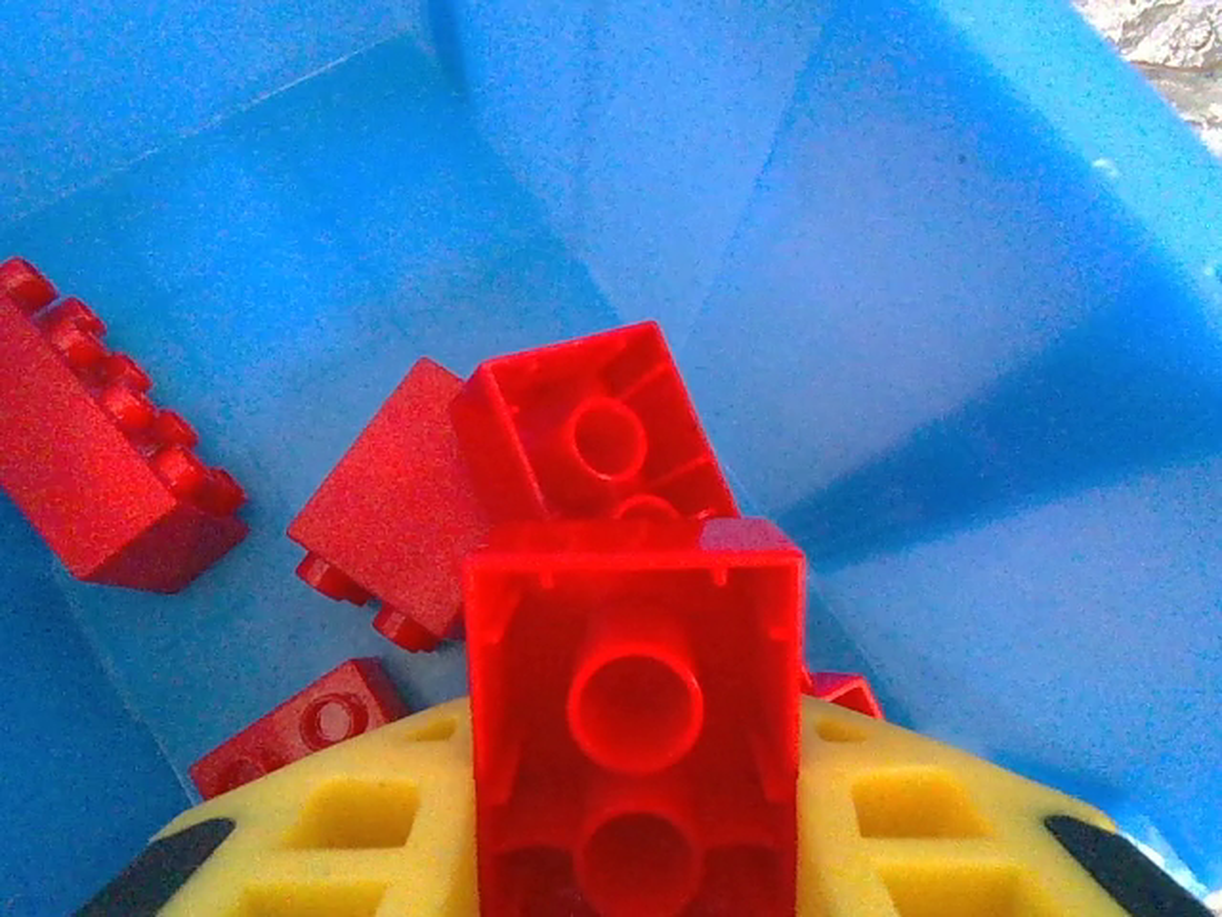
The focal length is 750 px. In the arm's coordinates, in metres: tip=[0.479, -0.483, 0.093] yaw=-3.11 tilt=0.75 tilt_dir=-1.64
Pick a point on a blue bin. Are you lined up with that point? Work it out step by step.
Blue bin: at (917, 289)
Spot straight below the gripper: (630, 741)
Offset right in the image: about 0.031 m
Offset up in the image: about 0.049 m
Image right, in the arm's axes = (cos(yaw), sin(yaw)) = (cos(-3.11), sin(-3.11)) = (-1.000, -0.032)
Image up, in the arm's axes = (-sin(yaw), cos(yaw)) = (0.032, -1.000)
Move = offset right * image right + offset up * image up = 0.031 * (-1.000, -0.032) + 0.049 * (0.032, -1.000) = (-0.029, -0.050) m
Goal = tip + move = (0.479, -0.483) + (-0.029, -0.050) = (0.450, -0.533) m
Length of the move = sqrt((-0.029)^2 + (-0.050)^2) = 0.058 m
Lined up (within 0.02 m)? 0.058 >= 0.02, so no
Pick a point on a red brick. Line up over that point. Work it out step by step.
Red brick: at (634, 719)
Spot straight below the gripper: (630, 741)
Offset right in the image: about -0.002 m
Offset up in the image: about 0.004 m
Image right, in the arm's axes = (cos(yaw), sin(yaw)) = (cos(-3.11), sin(-3.11)) = (-1.000, -0.032)
Image up, in the arm's axes = (-sin(yaw), cos(yaw)) = (0.032, -1.000)
Move = offset right * image right + offset up * image up = -0.002 * (-1.000, -0.032) + 0.004 * (0.032, -1.000) = (0.002, -0.004) m
Goal = tip + move = (0.479, -0.483) + (0.002, -0.004) = (0.481, -0.487) m
Length of the move = sqrt(0.002^2 + (-0.004)^2) = 0.004 m
Lined up to begin with (within 0.02 m)? 0.004 < 0.02, so yes
